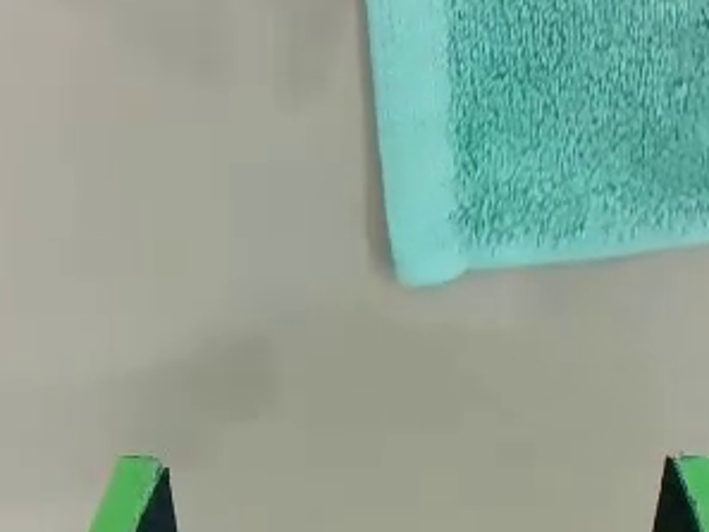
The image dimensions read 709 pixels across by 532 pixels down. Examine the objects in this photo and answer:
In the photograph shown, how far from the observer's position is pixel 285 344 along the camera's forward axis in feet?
0.763

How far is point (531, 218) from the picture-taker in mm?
222

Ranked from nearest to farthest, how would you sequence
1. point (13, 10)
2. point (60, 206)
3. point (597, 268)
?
point (13, 10), point (60, 206), point (597, 268)

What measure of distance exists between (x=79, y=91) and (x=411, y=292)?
3.94 inches

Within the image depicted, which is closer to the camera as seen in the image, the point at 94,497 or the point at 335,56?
the point at 335,56

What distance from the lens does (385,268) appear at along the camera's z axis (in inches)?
8.91

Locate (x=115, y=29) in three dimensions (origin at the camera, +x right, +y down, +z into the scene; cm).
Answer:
(-5.7, -5.6, 19.5)

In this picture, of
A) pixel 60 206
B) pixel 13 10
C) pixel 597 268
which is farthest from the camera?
pixel 597 268

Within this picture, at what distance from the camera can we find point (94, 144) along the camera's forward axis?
0.206 m

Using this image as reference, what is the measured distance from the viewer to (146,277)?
221 mm

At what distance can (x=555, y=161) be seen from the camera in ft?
0.708

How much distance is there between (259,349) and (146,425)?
1.62 inches

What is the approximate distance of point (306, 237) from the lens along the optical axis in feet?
0.723

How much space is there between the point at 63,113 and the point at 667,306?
173 mm

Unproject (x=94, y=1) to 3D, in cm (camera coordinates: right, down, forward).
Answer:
(-6.2, -6.2, 19.2)

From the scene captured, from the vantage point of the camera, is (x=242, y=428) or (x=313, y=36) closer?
(x=313, y=36)

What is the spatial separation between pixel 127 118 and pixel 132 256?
0.120ft

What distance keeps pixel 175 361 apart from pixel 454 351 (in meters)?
0.077

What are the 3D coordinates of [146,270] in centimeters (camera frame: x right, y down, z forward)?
(-5.4, 0.1, 22.0)

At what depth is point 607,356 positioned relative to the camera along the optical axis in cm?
24.3

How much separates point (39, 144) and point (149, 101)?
0.030 metres

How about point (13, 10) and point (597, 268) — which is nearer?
point (13, 10)

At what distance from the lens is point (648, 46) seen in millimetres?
206
